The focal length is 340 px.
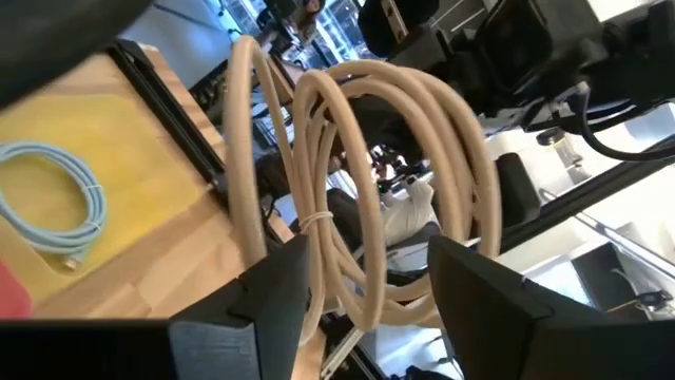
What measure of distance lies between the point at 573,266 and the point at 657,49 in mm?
5348

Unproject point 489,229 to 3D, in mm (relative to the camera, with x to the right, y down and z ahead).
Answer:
(57, 14, 129)

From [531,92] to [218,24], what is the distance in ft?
16.40

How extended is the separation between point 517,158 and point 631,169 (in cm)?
58.4

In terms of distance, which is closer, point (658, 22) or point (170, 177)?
point (658, 22)

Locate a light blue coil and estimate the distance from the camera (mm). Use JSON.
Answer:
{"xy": [53, 201], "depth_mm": 388}

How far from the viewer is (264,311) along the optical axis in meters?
0.06

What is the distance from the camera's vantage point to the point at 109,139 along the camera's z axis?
1.705 ft

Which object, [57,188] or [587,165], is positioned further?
[587,165]

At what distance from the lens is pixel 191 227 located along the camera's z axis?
0.58 metres

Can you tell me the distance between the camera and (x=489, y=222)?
0.13m

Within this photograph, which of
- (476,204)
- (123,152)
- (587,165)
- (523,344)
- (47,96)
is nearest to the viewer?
(523,344)

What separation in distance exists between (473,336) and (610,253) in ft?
18.54

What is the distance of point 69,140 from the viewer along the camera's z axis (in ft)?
1.49

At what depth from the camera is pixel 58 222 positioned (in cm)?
38.1

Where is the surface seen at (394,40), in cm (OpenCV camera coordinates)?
(4.0, -11.1, 24.8)

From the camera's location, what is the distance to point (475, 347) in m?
0.08

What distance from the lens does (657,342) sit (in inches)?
1.48
